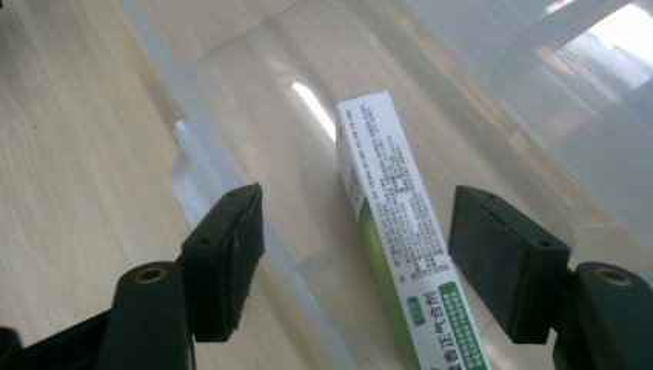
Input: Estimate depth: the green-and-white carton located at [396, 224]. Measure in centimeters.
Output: It's about 14.8 centimeters away.
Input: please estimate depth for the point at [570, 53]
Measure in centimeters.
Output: 28.0 centimeters from the camera.
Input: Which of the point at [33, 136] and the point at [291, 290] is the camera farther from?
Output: Farther: the point at [33, 136]
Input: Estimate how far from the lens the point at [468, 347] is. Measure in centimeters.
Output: Depth: 13.4 centimeters.
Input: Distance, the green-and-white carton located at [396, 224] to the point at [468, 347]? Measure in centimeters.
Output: 5.7 centimeters
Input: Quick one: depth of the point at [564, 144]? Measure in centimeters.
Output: That's 25.9 centimeters.
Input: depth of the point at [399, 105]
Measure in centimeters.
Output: It's 27.1 centimeters away.
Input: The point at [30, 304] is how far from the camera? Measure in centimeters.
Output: Somewhere near 23.6 centimeters.
